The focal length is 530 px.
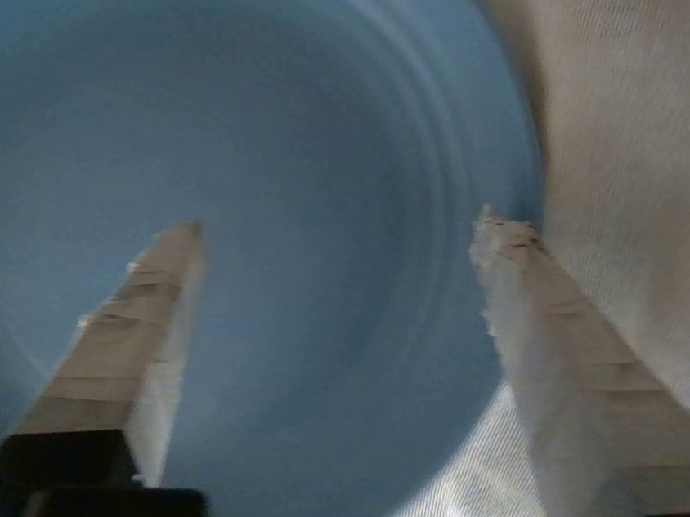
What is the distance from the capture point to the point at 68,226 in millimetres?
166

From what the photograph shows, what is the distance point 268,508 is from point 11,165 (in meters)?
0.136

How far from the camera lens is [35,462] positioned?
2.73 inches

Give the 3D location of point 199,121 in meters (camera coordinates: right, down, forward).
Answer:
(-0.050, -0.047, 0.177)

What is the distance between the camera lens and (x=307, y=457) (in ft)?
0.548

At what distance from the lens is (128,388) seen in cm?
8.0

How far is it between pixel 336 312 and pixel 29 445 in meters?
0.117

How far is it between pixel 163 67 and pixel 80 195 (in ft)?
0.168

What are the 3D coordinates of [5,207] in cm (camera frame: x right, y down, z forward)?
(-11.1, -1.7, 16.3)

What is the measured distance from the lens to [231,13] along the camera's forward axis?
0.173 metres

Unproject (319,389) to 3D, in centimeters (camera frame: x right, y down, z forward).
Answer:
(-0.9, 4.3, 17.4)

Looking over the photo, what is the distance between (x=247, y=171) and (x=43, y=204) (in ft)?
0.222

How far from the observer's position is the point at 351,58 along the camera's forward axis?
0.177 metres

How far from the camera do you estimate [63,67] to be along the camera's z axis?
0.163 metres

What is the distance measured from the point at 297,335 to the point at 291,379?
0.015 metres

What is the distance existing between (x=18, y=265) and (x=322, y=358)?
0.346 feet

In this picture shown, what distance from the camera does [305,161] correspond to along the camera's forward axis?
0.183 metres

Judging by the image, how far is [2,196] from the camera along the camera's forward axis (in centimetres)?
16.3
